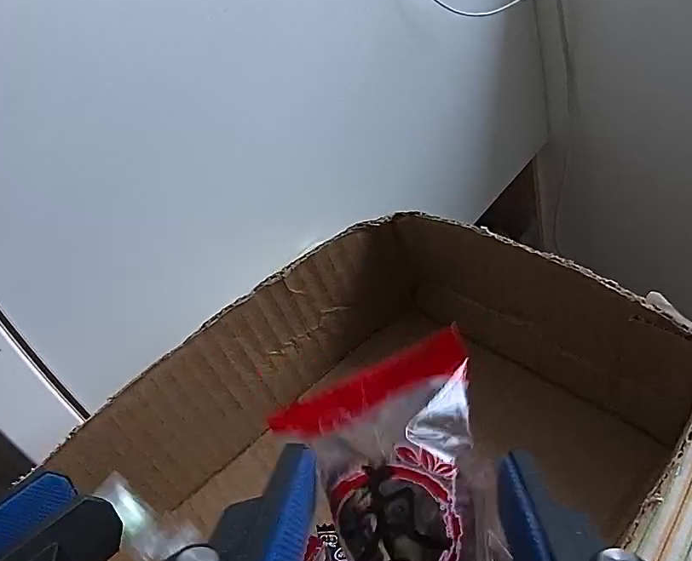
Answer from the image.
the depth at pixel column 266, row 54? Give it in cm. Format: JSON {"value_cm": 31}
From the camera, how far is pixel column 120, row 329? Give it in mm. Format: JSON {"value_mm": 279}
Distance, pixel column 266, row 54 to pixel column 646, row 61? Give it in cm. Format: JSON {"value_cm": 44}
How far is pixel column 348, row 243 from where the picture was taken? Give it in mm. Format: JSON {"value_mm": 240}
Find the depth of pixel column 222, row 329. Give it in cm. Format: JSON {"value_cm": 22}
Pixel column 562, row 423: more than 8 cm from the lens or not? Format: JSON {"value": true}
